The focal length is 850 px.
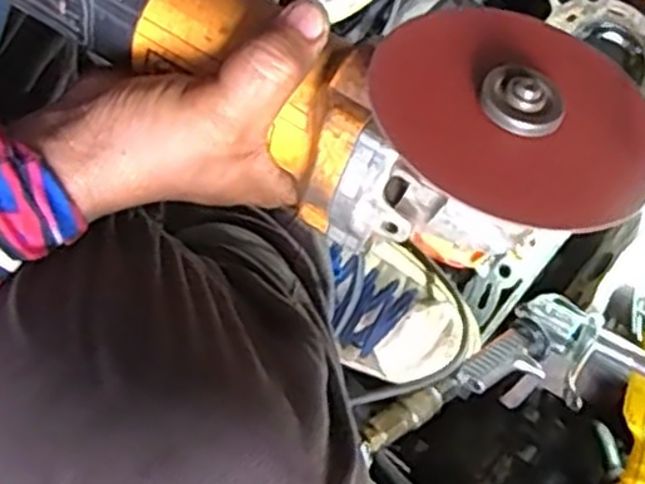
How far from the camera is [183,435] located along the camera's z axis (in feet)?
0.866

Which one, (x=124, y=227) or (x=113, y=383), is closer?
(x=113, y=383)

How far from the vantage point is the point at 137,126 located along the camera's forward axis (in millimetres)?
313

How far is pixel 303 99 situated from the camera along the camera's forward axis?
318 millimetres

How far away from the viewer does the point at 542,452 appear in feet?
2.487

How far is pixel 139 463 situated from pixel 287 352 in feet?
0.248

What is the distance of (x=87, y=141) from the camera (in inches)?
12.53

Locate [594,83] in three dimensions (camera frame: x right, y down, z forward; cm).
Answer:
(9.9, -5.8, 30.6)

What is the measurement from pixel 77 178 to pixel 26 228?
2.6 cm

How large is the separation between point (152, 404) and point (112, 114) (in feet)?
0.372

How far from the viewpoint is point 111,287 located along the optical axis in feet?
1.034

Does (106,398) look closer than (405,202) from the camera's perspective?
Yes

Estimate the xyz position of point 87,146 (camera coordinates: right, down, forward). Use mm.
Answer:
(-89, -36, 318)

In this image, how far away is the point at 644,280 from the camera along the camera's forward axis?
0.692m

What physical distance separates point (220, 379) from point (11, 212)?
10.3 centimetres

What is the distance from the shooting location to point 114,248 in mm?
339

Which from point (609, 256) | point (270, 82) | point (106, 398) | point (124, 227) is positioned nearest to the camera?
point (106, 398)

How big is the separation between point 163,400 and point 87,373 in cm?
3.0

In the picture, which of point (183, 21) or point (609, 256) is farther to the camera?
point (609, 256)

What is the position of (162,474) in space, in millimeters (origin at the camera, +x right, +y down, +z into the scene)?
(-48, 70, 259)

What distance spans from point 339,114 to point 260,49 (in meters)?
0.037

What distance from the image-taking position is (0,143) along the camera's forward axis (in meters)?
0.313

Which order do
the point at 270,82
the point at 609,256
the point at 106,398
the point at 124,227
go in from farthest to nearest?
the point at 609,256
the point at 124,227
the point at 270,82
the point at 106,398
